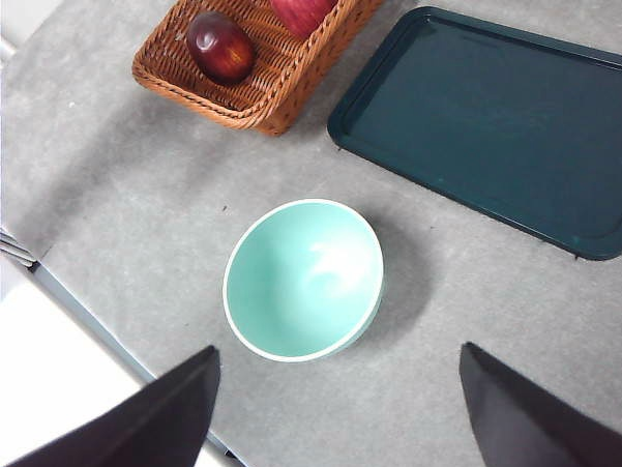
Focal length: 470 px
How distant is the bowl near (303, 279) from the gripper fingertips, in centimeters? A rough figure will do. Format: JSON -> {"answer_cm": 26}
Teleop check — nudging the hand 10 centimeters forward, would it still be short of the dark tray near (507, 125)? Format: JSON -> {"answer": true}
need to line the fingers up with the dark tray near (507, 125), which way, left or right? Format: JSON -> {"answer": "right"}
